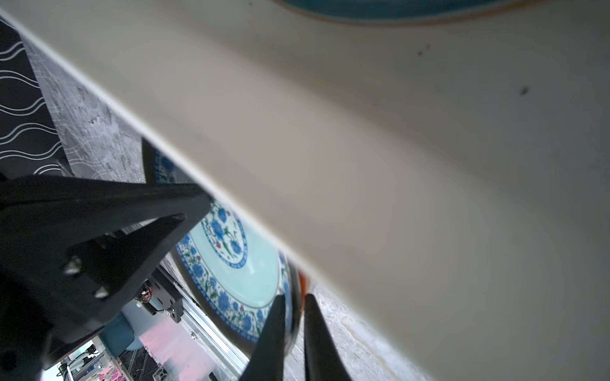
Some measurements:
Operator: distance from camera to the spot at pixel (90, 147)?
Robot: It's roughly 30.1 centimetres from the lens.
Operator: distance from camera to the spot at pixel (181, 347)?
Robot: It's roughly 40.6 centimetres from the lens.
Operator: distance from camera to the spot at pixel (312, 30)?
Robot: It's roughly 8.7 centimetres from the lens.
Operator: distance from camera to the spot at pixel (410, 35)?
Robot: It's roughly 7.1 centimetres from the lens.
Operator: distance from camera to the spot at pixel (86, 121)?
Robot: It's roughly 27.2 centimetres from the lens.
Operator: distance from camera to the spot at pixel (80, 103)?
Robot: It's roughly 26.3 centimetres from the lens.
